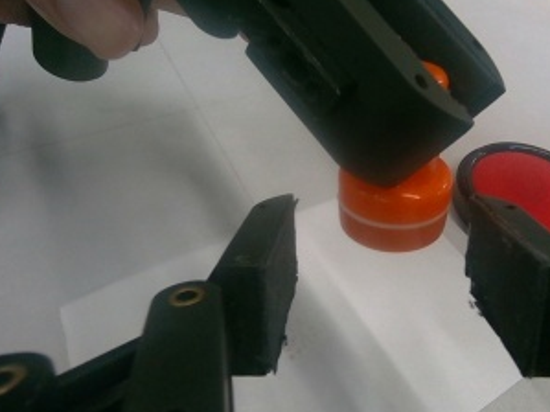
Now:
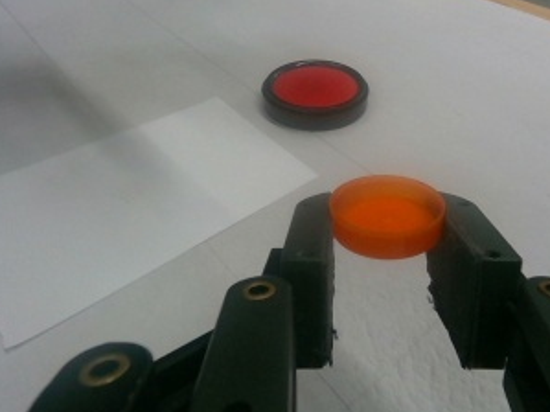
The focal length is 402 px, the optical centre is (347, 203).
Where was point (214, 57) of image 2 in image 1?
hidden
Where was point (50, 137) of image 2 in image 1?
[188, 215]
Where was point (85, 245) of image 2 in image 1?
out of view
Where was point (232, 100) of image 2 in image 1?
hidden
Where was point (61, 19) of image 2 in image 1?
[199, 31]
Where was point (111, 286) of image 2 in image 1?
out of view
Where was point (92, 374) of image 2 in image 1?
on the gripper
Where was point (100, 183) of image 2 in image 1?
hidden
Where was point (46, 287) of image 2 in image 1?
out of view
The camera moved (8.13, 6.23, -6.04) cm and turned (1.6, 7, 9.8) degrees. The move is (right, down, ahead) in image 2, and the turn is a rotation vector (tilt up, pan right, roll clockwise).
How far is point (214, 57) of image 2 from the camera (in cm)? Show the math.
In image 1: hidden, so can't triangulate
Estimated depth ≈ 30.5 cm
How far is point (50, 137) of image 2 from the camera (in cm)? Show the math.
In image 1: (188, 215)
Lens distortion: small
Corrected for the turn = (188, 215) rotated by (-1.6, -7, -9.8) degrees = (134, 260)
Disparity in y = 260 − 137 = 123 px
Pixels from centre = 260 − 203 = 57 px
Depth = (focal length × move down − pixels from centre × move ahead) ÷ disparity = (402 × 6.23 − 57 × (-6.04)) ÷ 123 = (2504.46 − (-344.28)) ÷ 123 = 2848.74 ÷ 123 = 23.2 cm
